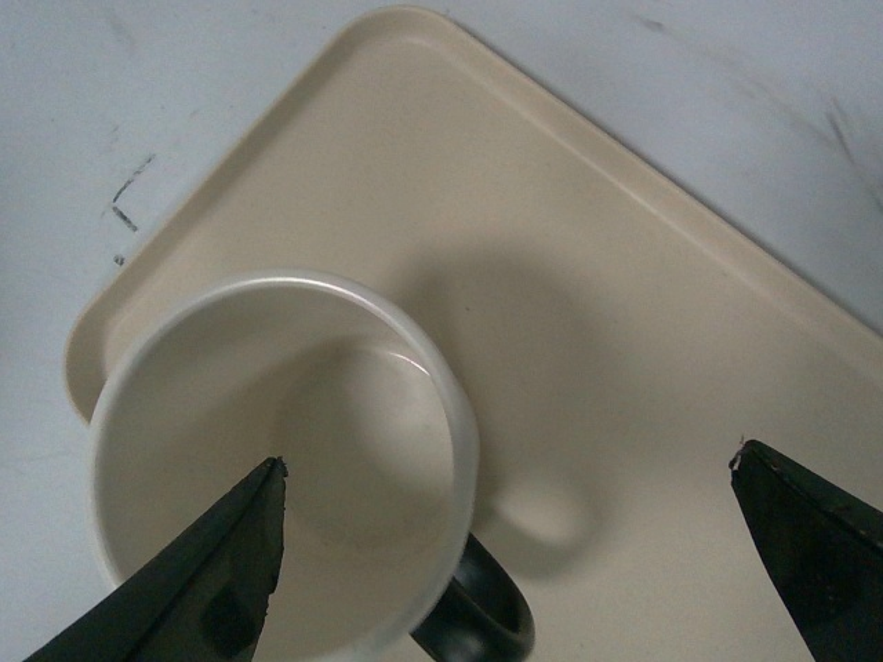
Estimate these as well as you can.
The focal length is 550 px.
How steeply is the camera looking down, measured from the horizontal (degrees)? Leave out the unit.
79

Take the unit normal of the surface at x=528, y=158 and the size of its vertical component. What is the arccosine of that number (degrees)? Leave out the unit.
4

